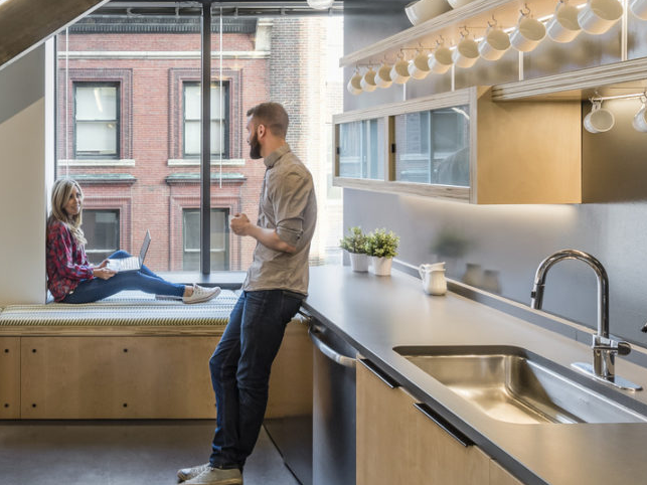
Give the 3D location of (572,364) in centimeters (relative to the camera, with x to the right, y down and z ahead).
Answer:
(70, 35, 274)

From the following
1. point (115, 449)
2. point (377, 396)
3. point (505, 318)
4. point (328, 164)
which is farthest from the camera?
point (328, 164)

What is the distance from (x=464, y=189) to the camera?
3209 mm

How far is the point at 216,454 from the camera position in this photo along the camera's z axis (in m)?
3.79

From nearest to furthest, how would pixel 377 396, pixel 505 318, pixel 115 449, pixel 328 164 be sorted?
pixel 377 396
pixel 505 318
pixel 115 449
pixel 328 164

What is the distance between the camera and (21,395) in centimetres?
449

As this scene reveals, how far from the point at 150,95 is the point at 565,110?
10.8 feet

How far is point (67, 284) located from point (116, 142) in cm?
124

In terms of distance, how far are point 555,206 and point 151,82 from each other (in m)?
3.23

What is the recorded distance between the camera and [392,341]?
294cm

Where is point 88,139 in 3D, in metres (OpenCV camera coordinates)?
(-1.66, -0.73, 5.58)

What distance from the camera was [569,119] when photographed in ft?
10.1

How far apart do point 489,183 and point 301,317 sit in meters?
1.40

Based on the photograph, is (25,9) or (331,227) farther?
(331,227)

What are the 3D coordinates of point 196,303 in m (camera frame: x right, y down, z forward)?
(-0.79, 0.36, 5.02)

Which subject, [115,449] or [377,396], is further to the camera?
[115,449]

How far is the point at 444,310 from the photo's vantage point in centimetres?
365

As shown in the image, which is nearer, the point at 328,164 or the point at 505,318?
the point at 505,318

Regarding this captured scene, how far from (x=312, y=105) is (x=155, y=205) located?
135 centimetres

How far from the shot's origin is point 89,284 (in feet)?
16.1

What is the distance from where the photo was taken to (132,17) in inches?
218

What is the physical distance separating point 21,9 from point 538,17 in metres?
2.25

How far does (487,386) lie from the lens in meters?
2.93
